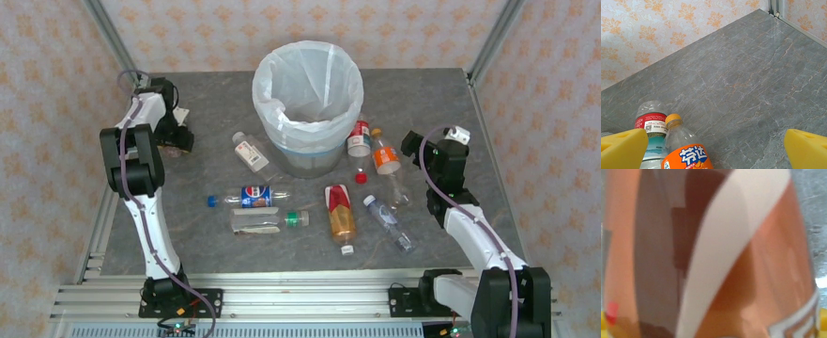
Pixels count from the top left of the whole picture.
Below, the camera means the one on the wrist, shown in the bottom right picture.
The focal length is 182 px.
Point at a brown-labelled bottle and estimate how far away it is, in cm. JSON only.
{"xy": [723, 242], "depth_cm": 5.7}
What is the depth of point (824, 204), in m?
0.070
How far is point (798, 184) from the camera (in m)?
0.068
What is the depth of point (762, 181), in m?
0.062
